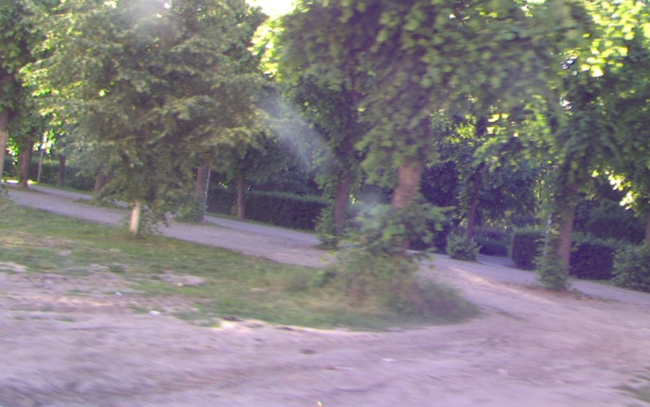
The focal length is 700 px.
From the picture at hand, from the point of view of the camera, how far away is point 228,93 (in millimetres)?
15364

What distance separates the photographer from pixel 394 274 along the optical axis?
10.3 metres

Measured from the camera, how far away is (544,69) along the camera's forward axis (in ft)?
29.2

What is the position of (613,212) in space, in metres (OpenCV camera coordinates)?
(12.31, 0.35, 28.33)

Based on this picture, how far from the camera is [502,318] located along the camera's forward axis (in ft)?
34.9

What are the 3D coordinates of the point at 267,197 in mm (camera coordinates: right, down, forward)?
(-3127, -321, 41444)

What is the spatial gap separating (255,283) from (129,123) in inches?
210

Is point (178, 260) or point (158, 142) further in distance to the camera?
point (158, 142)

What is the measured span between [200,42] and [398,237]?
6938 millimetres

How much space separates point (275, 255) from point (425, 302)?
27.3ft

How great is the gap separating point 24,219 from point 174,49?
6.52 m

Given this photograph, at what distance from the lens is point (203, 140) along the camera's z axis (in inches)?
602

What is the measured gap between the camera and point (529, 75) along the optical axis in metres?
8.81

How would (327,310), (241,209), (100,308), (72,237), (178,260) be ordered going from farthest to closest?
(241,209) → (72,237) → (178,260) → (327,310) → (100,308)

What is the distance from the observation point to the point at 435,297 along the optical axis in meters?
10.4

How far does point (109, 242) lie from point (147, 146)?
6.66ft

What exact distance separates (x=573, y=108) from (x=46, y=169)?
2128 inches

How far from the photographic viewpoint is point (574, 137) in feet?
46.2

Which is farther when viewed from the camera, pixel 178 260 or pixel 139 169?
pixel 139 169

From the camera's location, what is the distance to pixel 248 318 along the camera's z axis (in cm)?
815

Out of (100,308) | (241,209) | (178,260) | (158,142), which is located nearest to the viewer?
(100,308)

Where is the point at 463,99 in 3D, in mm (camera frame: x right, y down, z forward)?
(2058, -1484, 10204)

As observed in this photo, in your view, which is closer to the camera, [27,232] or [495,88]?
[495,88]
